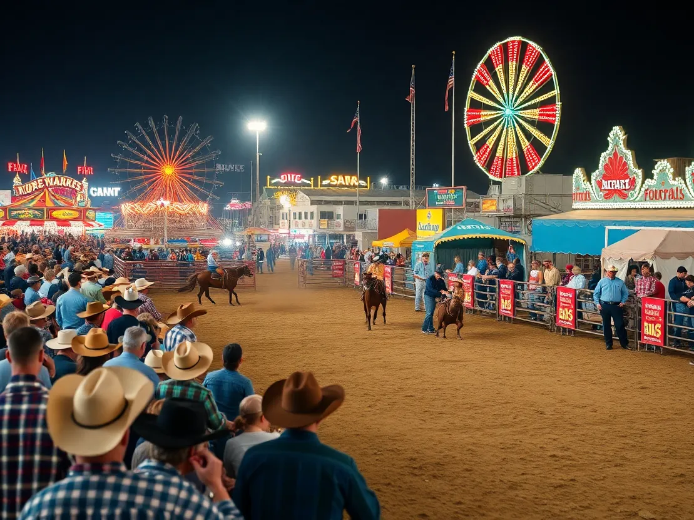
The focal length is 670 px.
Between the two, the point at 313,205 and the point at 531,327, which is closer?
the point at 531,327

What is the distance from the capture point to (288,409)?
3.20 meters

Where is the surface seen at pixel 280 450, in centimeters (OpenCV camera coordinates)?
(-31, 88, 310)

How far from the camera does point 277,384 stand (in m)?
3.79

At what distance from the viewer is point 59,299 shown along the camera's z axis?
9395 mm

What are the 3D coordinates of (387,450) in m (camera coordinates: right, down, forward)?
(0.45, 2.16, 7.55)

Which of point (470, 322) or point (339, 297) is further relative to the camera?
point (339, 297)

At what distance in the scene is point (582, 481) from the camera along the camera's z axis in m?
6.55

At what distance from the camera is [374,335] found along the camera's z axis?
16071mm

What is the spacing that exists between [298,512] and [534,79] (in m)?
27.6

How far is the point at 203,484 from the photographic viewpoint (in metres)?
3.02

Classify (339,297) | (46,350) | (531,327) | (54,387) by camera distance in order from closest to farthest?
(54,387) < (46,350) < (531,327) < (339,297)

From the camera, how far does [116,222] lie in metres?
78.8

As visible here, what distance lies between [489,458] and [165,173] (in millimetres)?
47588

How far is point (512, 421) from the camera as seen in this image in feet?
28.5

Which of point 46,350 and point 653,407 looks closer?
point 46,350

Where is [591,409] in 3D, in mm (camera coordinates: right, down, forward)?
(3402, 2080, 9301)

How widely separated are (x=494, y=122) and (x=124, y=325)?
25483 millimetres

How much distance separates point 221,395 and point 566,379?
7545mm

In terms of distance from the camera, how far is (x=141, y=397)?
269 cm

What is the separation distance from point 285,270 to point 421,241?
671 inches

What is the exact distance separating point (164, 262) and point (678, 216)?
64.2 feet

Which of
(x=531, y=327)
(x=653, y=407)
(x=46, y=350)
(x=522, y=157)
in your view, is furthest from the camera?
(x=522, y=157)
